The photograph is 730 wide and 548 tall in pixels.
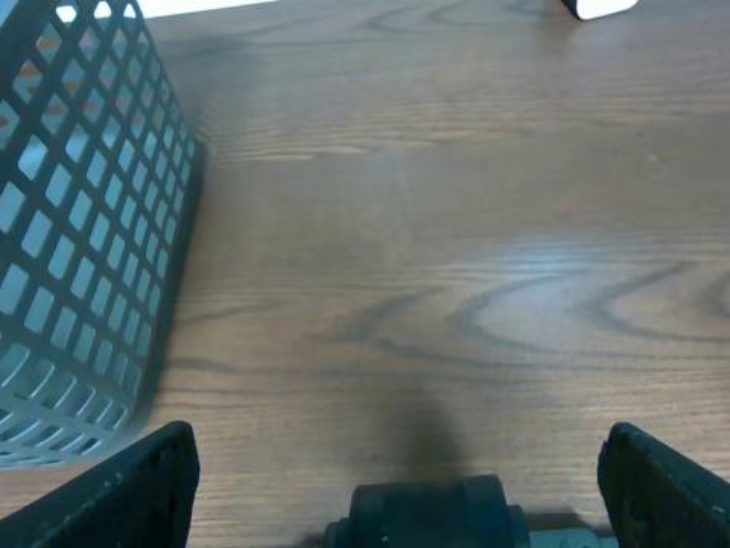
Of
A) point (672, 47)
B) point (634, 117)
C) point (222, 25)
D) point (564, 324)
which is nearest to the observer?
point (564, 324)

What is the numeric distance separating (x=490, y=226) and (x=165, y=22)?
0.580 metres

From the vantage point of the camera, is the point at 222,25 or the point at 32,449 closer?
the point at 32,449

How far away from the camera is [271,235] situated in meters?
0.496

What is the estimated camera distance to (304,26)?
678mm

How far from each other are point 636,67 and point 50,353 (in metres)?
0.632

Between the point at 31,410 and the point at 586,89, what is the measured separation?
0.585m

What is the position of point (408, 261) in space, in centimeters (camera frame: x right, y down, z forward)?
(4.1, -1.2, 45.8)

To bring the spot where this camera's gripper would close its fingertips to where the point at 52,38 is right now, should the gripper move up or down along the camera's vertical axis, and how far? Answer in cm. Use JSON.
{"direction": "up", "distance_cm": 17.3}

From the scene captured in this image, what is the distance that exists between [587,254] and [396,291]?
0.581ft

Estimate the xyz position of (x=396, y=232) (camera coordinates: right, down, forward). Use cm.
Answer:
(3.1, -4.0, 47.7)

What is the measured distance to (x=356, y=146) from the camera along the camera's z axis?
544mm

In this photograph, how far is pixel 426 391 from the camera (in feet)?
1.287

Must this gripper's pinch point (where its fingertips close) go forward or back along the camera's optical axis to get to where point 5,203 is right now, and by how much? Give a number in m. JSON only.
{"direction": "forward", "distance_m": 0.164}

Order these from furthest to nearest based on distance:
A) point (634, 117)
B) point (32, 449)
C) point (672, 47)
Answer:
point (672, 47) → point (634, 117) → point (32, 449)

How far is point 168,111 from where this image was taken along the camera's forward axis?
1.492ft

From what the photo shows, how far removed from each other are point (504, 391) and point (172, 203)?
33.3 centimetres

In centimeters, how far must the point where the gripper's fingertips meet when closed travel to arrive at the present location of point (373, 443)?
29.8

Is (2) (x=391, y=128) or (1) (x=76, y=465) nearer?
(1) (x=76, y=465)

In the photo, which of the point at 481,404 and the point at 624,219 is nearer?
the point at 481,404

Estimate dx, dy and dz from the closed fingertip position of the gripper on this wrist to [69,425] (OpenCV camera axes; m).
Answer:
(-0.187, 0.060, 0.219)

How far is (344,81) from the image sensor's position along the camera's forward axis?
605mm

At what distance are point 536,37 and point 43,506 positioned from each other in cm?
68.1

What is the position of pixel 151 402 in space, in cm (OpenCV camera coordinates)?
(-17.6, 10.6, 41.9)

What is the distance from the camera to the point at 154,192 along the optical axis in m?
0.421

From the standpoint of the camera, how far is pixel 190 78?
647 millimetres

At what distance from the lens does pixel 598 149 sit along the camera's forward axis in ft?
1.633
